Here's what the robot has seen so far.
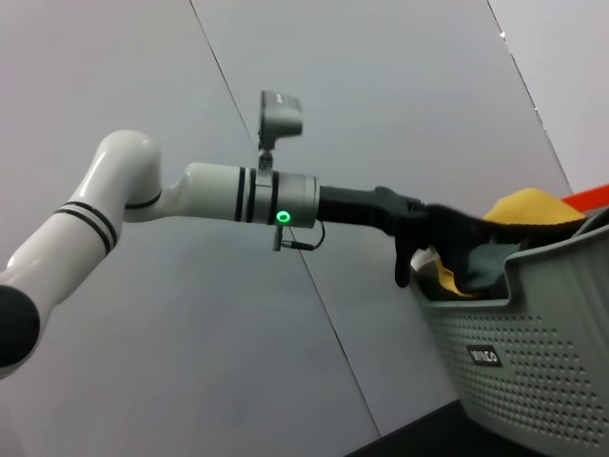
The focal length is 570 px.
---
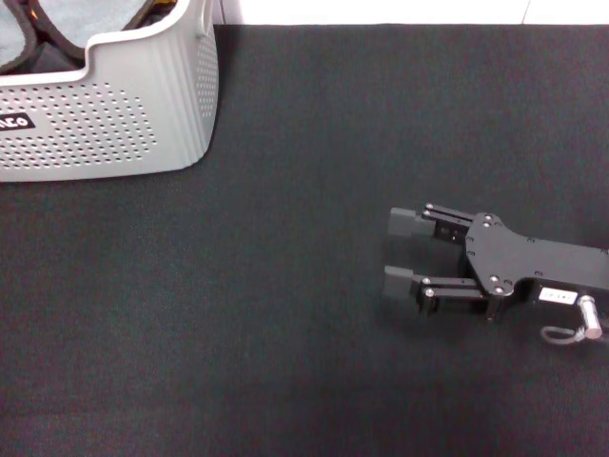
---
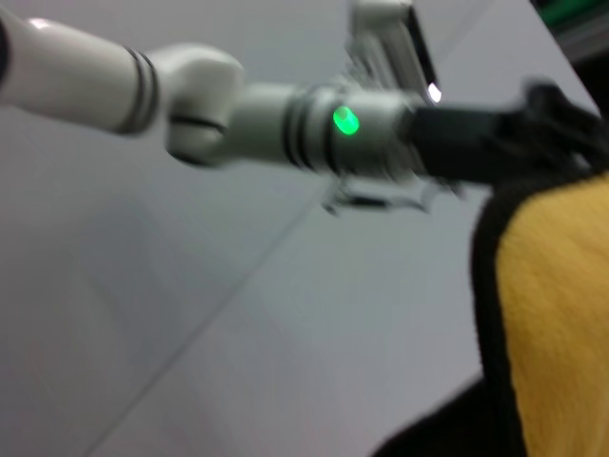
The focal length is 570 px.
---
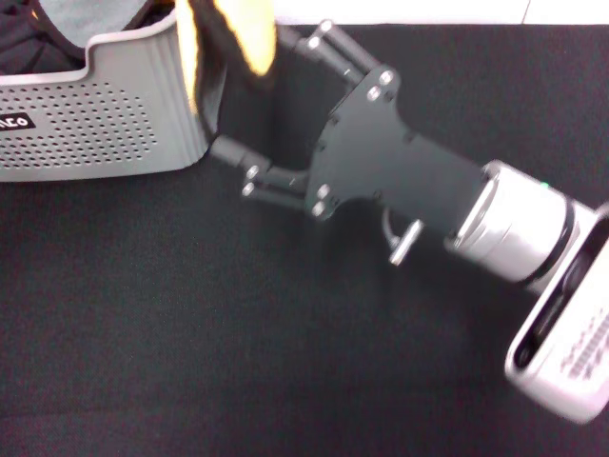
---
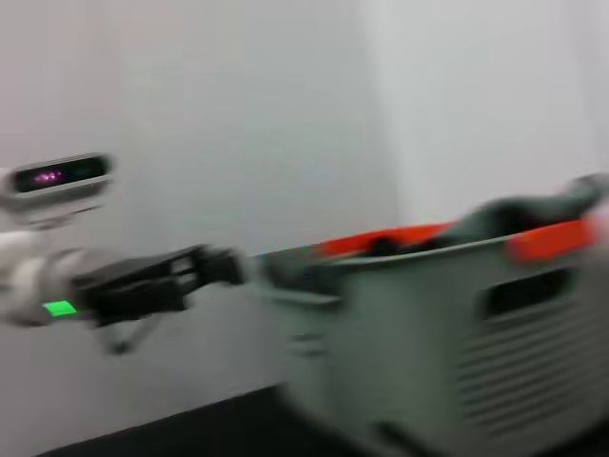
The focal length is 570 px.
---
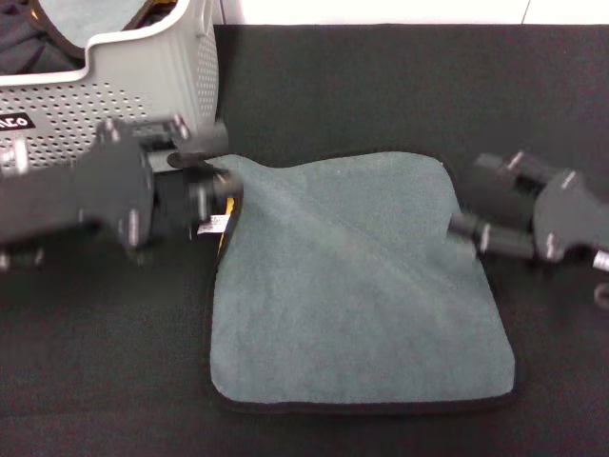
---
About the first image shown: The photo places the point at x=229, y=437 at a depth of 26.6 inches.
